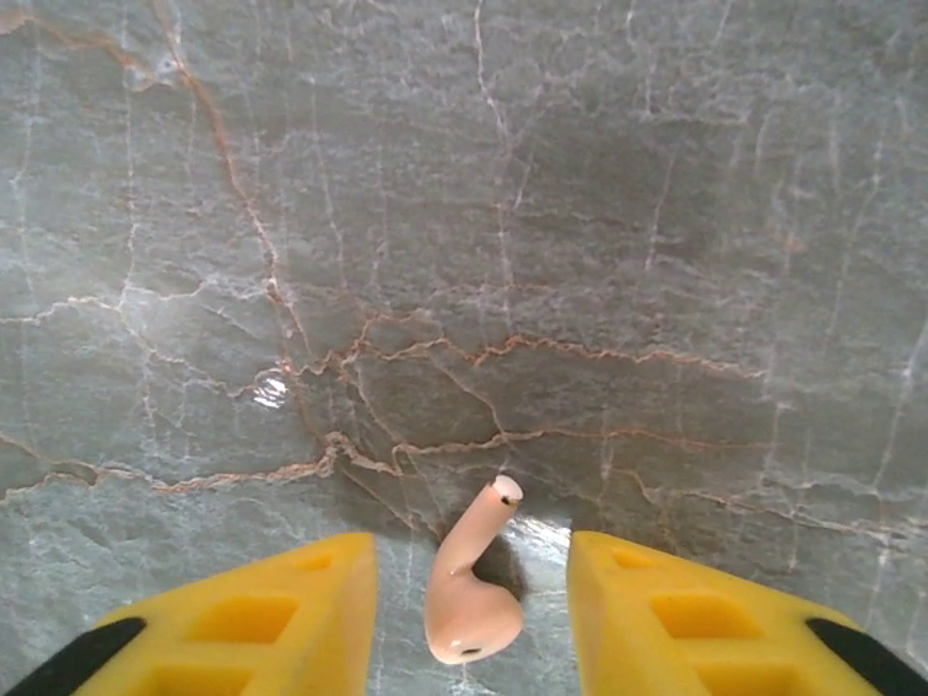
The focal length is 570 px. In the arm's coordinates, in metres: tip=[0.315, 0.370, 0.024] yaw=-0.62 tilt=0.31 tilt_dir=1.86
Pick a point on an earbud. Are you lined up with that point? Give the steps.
Earbud: at (471, 615)
Going straight down, the gripper lands at: (474, 551)
Gap right in the image ≈ 0.001 m
Gap up in the image ≈ -0.009 m
Image right, in the arm's axes = (cos(yaw), sin(yaw)) = (cos(-0.62), sin(-0.62)) = (0.814, -0.581)
Image up, in the arm's axes = (-sin(yaw), cos(yaw)) = (0.581, 0.814)
Move = gap right * image right + gap up * image up = 0.001 * (0.814, -0.581) + (-0.009) * (0.581, 0.814) = (-0.004, -0.008) m
Target = tip + move = (0.315, 0.370) + (-0.004, -0.008) = (0.311, 0.362) m
Length of the move = sqrt((-0.004)^2 + (-0.008)^2) = 0.009 m
Lined up (within 0.02 m)? 0.009 < 0.02, so yes
